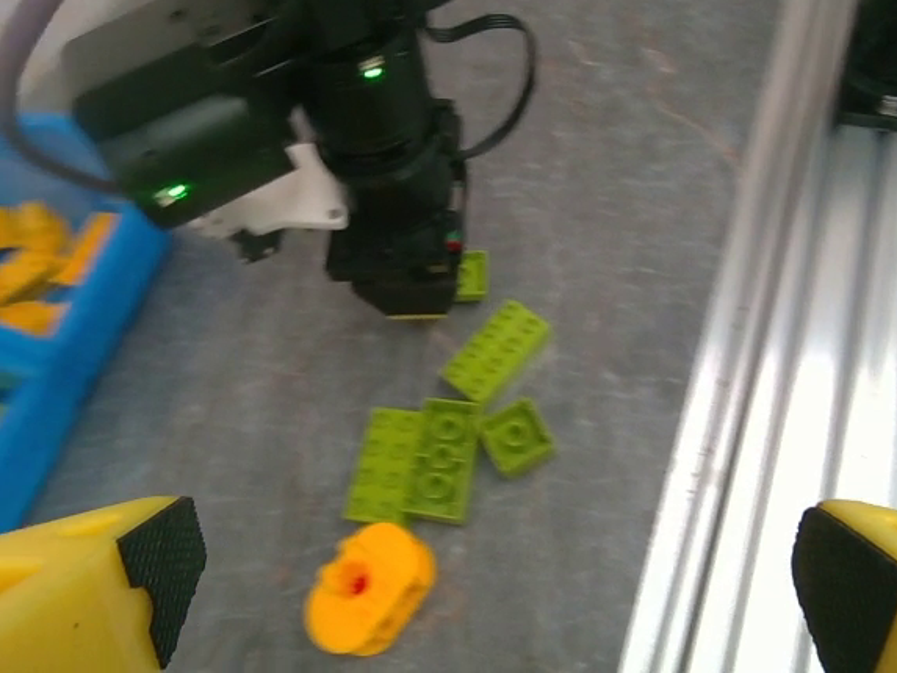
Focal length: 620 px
Query: Sharing only one half of the picture, left or right, which half would mostly leave out the blue bin at (54,371)?
A) left
B) right
Result: B
Query: If a hand at the photo's centre retreats from the blue bin at (54,371), does it go left or right?
A) right
B) left
Result: A
